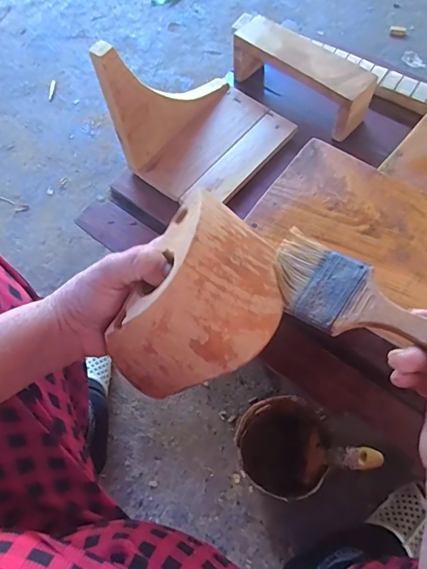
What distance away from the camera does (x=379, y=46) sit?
3.314 ft

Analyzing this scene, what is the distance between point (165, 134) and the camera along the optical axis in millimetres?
620

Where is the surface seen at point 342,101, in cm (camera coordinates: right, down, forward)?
(17.5, -24.8, 59.5)

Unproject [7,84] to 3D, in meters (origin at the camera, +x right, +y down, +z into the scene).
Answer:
(-0.479, -0.466, 1.024)

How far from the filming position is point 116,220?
612 mm

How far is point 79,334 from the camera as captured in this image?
0.306 m

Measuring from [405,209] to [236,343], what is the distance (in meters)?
0.248

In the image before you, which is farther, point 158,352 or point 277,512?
point 277,512

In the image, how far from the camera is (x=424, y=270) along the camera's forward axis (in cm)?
41.4

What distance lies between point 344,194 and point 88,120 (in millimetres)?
692

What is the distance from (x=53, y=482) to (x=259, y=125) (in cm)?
52.8

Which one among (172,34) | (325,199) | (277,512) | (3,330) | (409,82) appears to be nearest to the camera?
(3,330)

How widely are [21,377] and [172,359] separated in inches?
4.12

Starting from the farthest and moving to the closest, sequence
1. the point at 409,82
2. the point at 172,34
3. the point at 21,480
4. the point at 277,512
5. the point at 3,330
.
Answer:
the point at 172,34 > the point at 409,82 > the point at 277,512 > the point at 21,480 > the point at 3,330

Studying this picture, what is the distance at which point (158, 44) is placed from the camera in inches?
41.18

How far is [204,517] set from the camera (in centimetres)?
60.8

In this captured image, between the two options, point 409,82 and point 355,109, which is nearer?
point 355,109

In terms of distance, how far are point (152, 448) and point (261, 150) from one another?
18.13 inches

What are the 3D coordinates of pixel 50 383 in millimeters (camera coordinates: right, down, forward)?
(-135, 82, 363)

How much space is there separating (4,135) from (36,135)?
0.068 meters

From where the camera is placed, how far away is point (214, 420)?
659mm

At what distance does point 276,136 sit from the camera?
63.1 centimetres

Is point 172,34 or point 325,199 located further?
point 172,34
